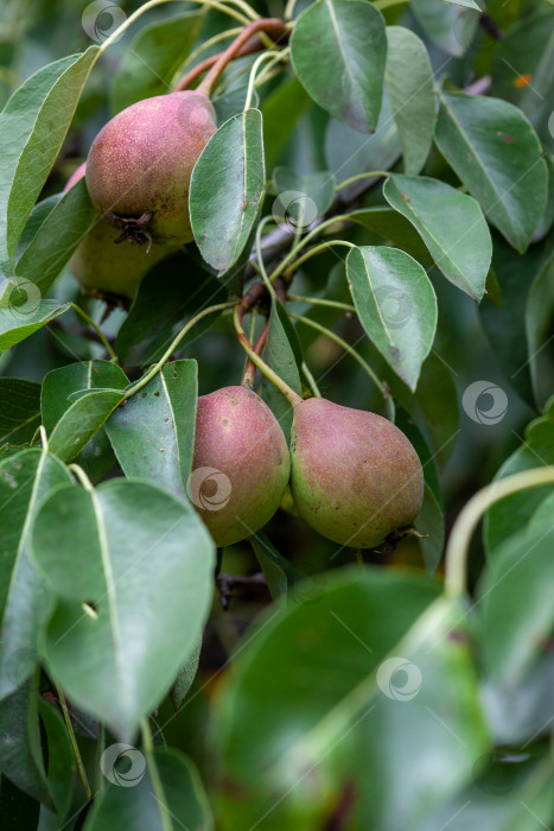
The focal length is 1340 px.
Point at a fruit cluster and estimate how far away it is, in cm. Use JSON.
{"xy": [317, 465], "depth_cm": 52.7}
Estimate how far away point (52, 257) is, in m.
0.589
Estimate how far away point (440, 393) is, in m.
0.672
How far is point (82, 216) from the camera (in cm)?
59.1
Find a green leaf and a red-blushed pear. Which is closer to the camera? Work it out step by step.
Green leaf: at (356, 702), depth ≈ 39.4 cm
Red-blushed pear: at (237, 464), depth ≈ 50.8 cm
Depths: 39.4 < 50.8
Answer: green leaf
